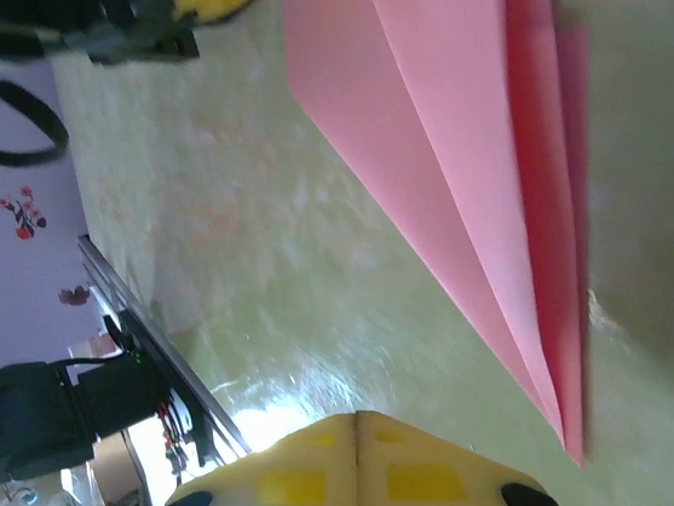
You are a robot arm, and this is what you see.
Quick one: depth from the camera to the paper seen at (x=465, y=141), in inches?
4.6 inches

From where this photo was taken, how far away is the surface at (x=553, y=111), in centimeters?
9.7 centimeters

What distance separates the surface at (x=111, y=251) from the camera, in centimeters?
50.4 centimeters

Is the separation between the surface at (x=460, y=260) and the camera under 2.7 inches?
no

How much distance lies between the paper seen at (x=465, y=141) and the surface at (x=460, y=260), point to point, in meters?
0.032 meters

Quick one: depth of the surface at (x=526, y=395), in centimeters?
12.1 centimeters

